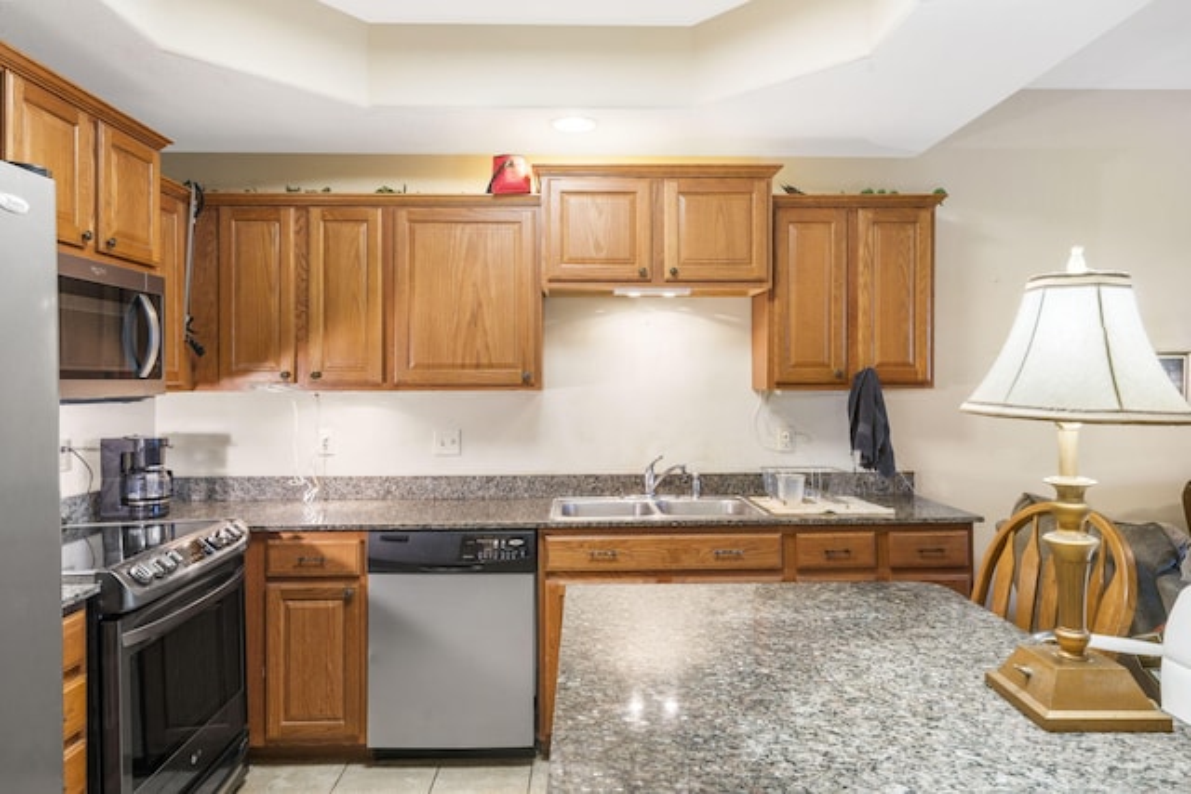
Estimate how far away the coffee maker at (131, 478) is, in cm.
266.2
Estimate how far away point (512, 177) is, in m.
2.898
